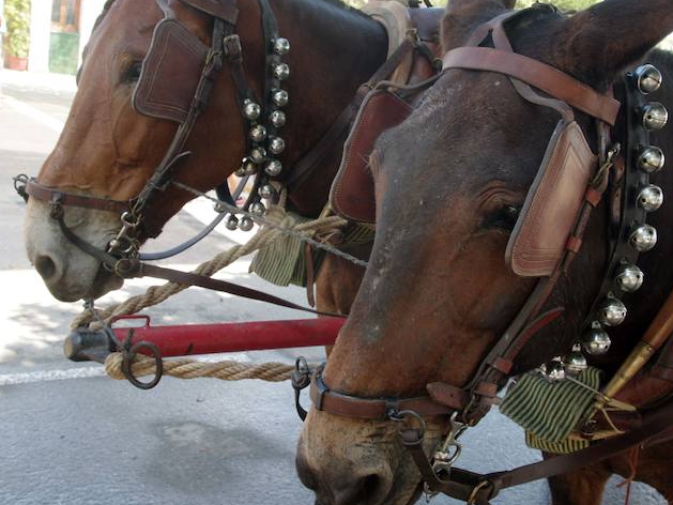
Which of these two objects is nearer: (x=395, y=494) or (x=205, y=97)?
(x=395, y=494)

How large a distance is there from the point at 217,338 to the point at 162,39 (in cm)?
94

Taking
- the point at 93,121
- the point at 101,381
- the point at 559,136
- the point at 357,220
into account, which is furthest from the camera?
the point at 101,381

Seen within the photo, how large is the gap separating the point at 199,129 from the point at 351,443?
1395 mm

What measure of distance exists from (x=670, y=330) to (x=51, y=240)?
1814mm

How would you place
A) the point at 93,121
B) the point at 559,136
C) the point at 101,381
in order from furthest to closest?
the point at 101,381
the point at 93,121
the point at 559,136

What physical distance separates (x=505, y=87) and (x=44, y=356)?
13.6ft

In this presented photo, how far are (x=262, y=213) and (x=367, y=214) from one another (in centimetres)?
101

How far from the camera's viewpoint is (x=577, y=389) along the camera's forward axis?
6.08ft

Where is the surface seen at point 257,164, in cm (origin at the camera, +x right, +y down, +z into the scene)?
(-27, -30, 266)

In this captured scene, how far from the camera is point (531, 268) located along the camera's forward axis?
1.37 metres

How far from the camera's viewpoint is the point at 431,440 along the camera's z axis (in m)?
1.50

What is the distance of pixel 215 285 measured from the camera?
2864 mm

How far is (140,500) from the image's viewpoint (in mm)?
3517

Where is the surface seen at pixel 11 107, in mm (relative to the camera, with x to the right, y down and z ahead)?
(-6467, -2886, 15507)

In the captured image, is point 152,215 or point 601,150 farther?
point 152,215

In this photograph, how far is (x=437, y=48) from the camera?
9.12 feet

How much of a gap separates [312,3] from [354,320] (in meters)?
1.67

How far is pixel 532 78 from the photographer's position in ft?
4.86

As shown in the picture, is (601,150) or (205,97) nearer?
(601,150)

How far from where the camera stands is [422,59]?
2678mm

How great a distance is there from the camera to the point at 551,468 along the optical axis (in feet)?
6.21

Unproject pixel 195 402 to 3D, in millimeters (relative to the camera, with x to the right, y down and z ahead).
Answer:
(-821, 874, 4547)
